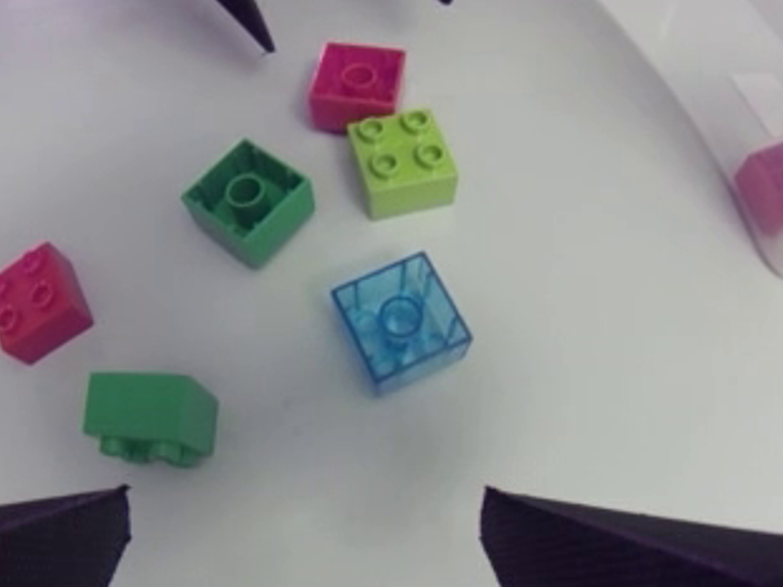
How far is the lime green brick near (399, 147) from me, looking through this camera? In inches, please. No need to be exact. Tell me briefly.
Roughly 7 inches.

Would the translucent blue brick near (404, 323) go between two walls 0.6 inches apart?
No

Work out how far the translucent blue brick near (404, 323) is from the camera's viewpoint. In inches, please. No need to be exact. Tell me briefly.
I'd estimate 7 inches.

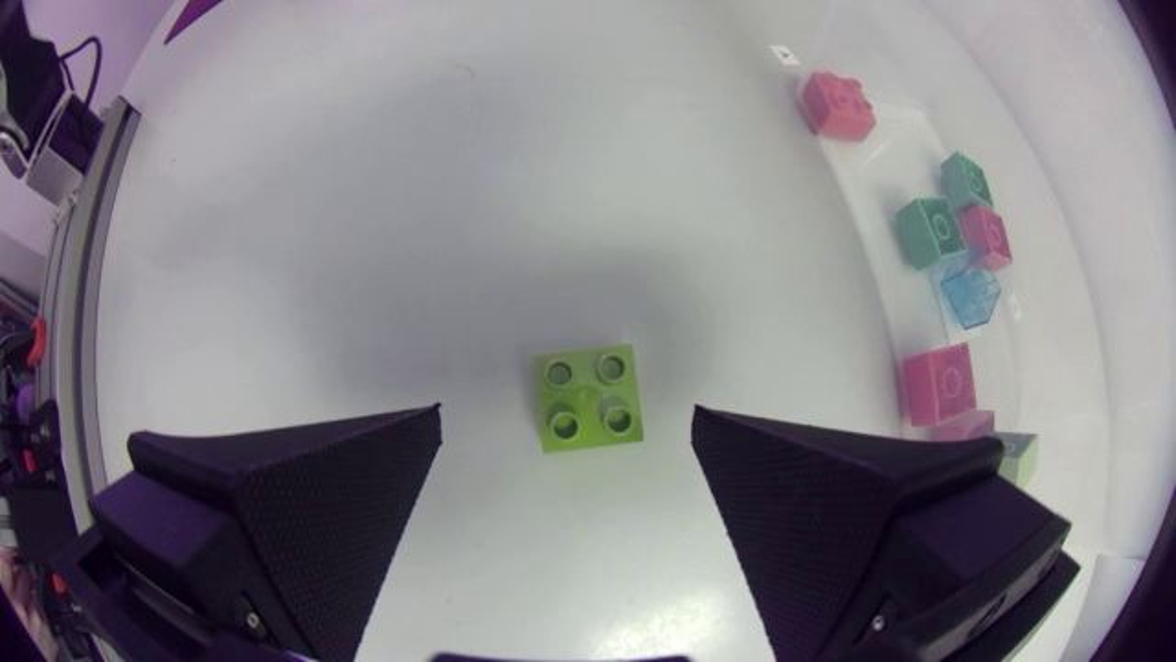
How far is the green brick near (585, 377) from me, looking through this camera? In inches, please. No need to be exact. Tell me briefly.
Roughly 5 inches.

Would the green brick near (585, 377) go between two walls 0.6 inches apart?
No

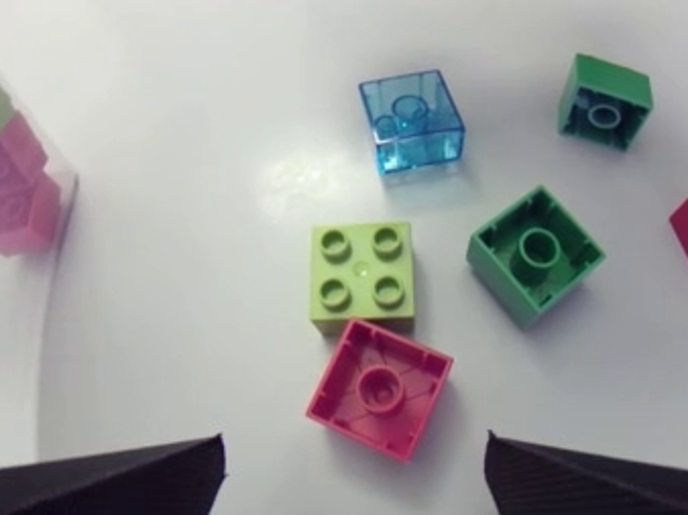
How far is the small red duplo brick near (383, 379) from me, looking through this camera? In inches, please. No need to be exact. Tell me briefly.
Roughly 5 inches.

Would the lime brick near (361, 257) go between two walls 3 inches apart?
Yes

